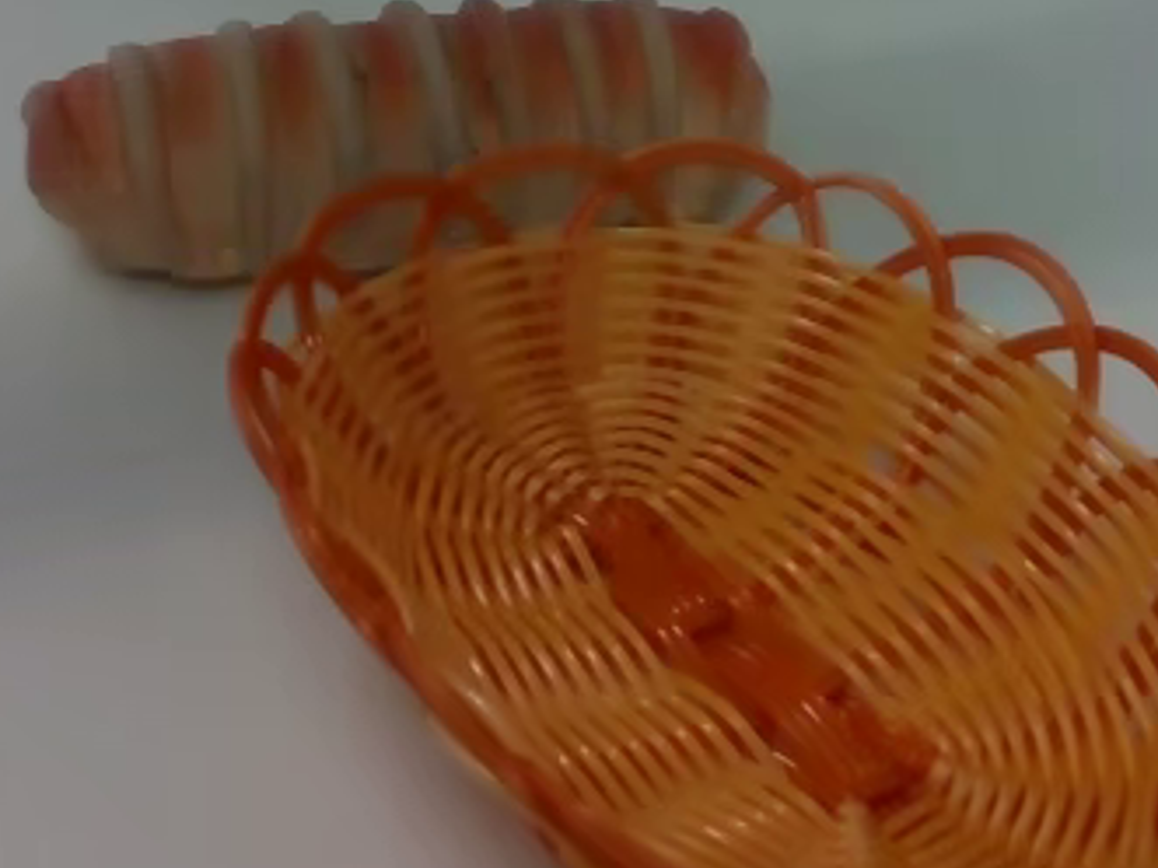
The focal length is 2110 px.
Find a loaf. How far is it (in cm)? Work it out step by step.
Pixel: (379, 117)
Edge pixels: (32, 192), (754, 53)
Size in pixels = √((754 - 32)² + (192 - 53)²) = 735 px
Physical size ≈ 14.1 cm
Depth = focal length × physical size / size in pixels = 2110 × 14.1 / 735 = 40.5 cm
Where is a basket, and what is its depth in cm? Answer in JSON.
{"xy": [785, 596], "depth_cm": 30.9}
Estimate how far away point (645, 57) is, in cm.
40.9
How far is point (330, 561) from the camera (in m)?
0.258
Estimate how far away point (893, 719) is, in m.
0.288
